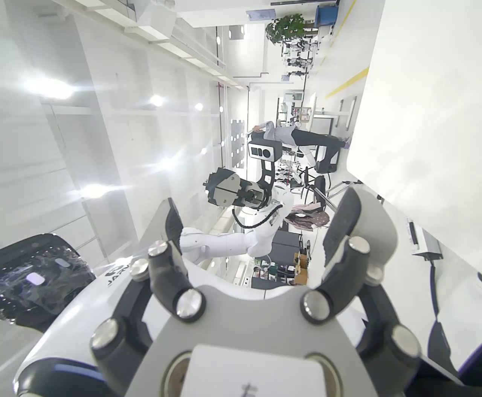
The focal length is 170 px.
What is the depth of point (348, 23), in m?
3.152
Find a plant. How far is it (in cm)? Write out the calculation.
Position in the image: (288, 28)
Endpoints: (266, 34), (304, 23)
Apparent size = √((304 − 266)² + (34 − 23)²) = 40 px
Physical size ≈ 106.8 cm
Distance = focal length × physical size ÷ apparent size = 170 × 106.8 ÷ 40 = 453.9 cm
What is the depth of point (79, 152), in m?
3.064
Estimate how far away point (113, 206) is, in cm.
375.4
